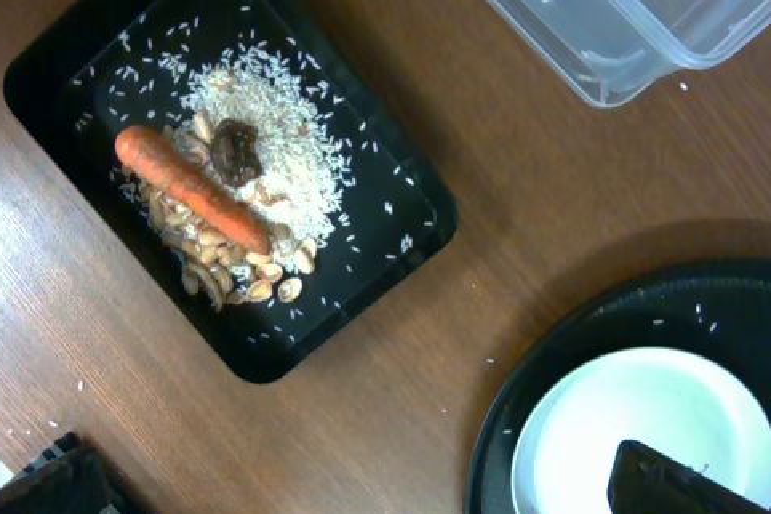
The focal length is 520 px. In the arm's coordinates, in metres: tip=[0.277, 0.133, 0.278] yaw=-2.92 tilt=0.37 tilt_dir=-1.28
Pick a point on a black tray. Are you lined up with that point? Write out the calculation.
Black tray: at (259, 340)
Spot straight below the gripper: (371, 304)
Error right in the picture ~ -0.082 m
Error up in the picture ~ -0.031 m
Picture right, in the arm's axes = (cos(yaw), sin(yaw)) = (cos(-2.92), sin(-2.92)) = (-0.976, -0.220)
Picture up, in the arm's axes = (-sin(yaw), cos(yaw)) = (0.220, -0.976)
Move = error right * picture right + error up * picture up = -0.082 * (-0.976, -0.220) + (-0.031) * (0.220, -0.976) = (0.073, 0.048) m
Target = tip + move = (0.277, 0.133) + (0.073, 0.048) = (0.350, 0.181) m
Length of the move = sqrt(0.073**2 + 0.048**2) = 0.087 m
Lined up (within 0.02 m)? 0.087 >= 0.02, so no
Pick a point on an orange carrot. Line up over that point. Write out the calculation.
Orange carrot: at (146, 151)
Spot straight below the gripper: (371, 304)
Error right in the picture ~ -0.149 m
Error up in the picture ~ 0.100 m
Picture right, in the arm's axes = (cos(yaw), sin(yaw)) = (cos(-2.92), sin(-2.92)) = (-0.976, -0.220)
Picture up, in the arm's axes = (-sin(yaw), cos(yaw)) = (0.220, -0.976)
Move = error right * picture right + error up * picture up = -0.149 * (-0.976, -0.220) + 0.100 * (0.220, -0.976) = (0.167, -0.065) m
Target = tip + move = (0.277, 0.133) + (0.167, -0.065) = (0.444, 0.068) m
Length of the move = sqrt(0.167**2 + (-0.065)**2) = 0.179 m
Lined up to begin with (within 0.02 m)? 0.179 >= 0.02, so no
